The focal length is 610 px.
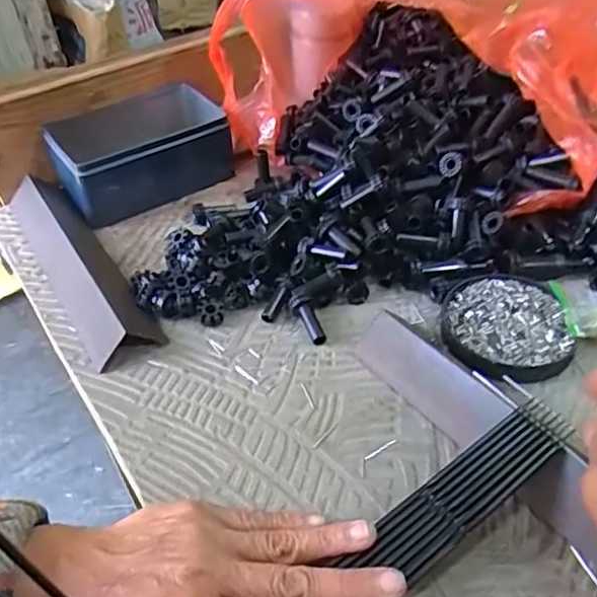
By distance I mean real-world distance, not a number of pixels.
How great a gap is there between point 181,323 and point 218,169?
8.27 inches

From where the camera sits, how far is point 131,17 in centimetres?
236.2

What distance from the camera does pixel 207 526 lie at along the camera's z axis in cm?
28.6

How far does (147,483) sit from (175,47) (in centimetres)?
42.6

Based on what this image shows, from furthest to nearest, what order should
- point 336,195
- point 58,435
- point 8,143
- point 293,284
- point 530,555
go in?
point 58,435 > point 8,143 > point 336,195 > point 293,284 > point 530,555

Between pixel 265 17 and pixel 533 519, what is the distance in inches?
17.45

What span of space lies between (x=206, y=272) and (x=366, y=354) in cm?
13.1

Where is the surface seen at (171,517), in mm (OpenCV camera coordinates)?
(-61, 106, 293)

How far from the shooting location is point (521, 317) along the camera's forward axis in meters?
0.410

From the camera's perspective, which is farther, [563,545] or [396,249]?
[396,249]

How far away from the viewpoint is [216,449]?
34.9 cm

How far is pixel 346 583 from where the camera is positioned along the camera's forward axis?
0.880 ft

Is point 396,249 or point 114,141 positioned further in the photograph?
point 114,141

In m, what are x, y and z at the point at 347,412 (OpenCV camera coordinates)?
(0.029, 0.068, 0.365)

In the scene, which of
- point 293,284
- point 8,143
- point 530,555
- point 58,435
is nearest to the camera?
point 530,555

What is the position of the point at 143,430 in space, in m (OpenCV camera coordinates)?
(-0.092, 0.078, 0.360)

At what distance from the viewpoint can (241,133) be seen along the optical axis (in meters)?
0.565

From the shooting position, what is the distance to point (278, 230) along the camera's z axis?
44.7 cm

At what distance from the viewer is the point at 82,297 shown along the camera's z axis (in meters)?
0.443

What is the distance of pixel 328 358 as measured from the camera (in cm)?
39.9

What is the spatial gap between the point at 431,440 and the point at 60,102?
0.429m

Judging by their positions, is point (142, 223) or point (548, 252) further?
point (142, 223)

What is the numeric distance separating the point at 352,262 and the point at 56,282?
0.747 ft
